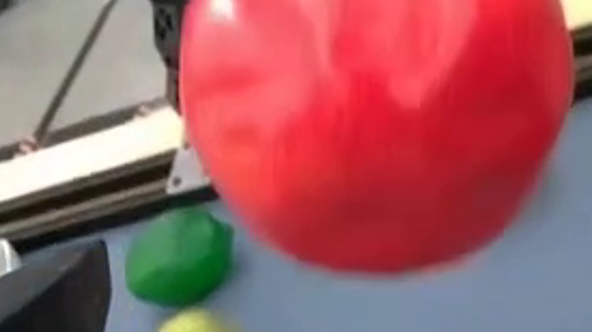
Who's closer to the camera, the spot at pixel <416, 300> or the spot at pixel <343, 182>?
The spot at pixel <343, 182> is nearer.
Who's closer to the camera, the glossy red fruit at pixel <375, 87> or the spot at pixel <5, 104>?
The glossy red fruit at pixel <375, 87> is nearer.
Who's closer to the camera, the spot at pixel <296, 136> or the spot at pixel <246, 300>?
The spot at pixel <296, 136> is nearer.
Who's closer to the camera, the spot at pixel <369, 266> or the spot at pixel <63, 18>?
The spot at pixel <369, 266> is nearer.
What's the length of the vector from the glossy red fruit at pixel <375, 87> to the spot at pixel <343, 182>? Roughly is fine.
It's about 18mm.
